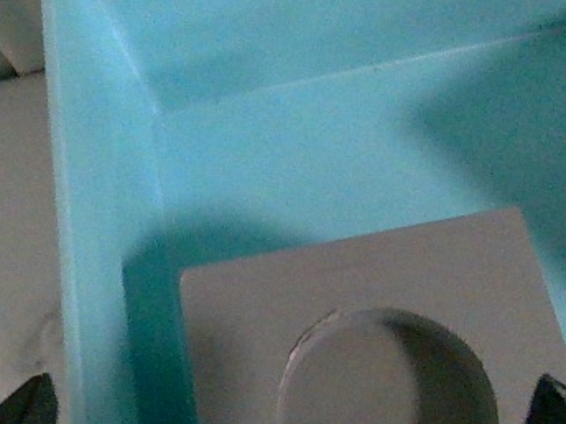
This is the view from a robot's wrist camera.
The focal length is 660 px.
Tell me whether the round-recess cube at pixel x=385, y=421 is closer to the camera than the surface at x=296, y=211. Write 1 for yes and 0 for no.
1
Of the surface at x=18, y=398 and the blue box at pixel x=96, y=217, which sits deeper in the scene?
The blue box at pixel x=96, y=217.
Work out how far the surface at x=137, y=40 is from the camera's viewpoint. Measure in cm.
Approx. 24.6 centimeters.
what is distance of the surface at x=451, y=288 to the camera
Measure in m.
Approx. 0.166 meters.
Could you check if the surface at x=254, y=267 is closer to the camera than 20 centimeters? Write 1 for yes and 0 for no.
1
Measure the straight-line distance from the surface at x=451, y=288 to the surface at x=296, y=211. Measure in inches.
Approx. 4.2 inches.
